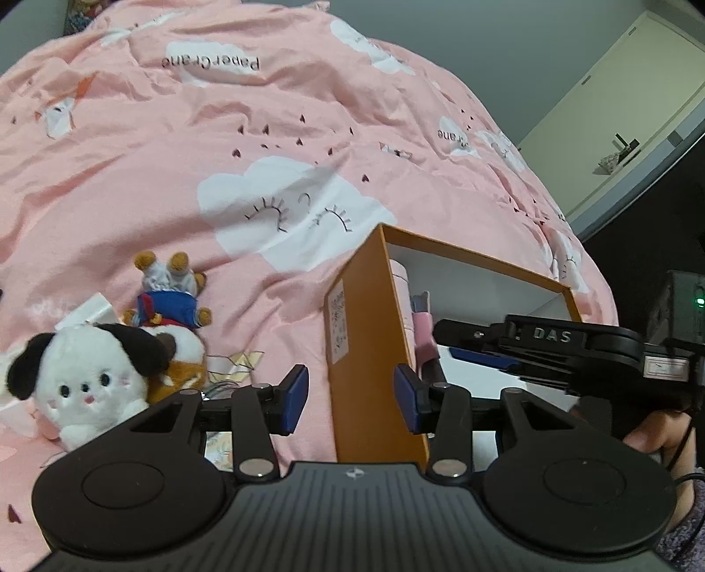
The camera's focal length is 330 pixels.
Query: Verify: the pink duvet at 264,131 has smaller depth from the camera than the brown-and-white plush at 180,357. (yes/no)
Result: No
Query: The white plush dog at 83,383: how much farther than point 410,523? (Unit: centimetres)
Result: 8.5 centimeters
Query: Please determine whether point 527,47 is closer to the camera than the white packet at 88,310. (yes/no)
Result: No
Query: Estimate the distance between the camera and point 220,181. (Unit: centimetres)
Result: 30.7 centimeters
Query: How far away does the orange box at 365,317 sit from the point where this was shot? (Unit: centimetres)
Result: 24.7 centimeters
Query: How much farther from the camera is point 295,309 than point 123,375? (Unit: centimetres)
Result: 16.9 centimeters
Query: How far would I have to move to get from the orange box at 365,317 to the white packet at 88,310 in a straight line? (Unit: centimetres)
Result: 23.0 centimeters
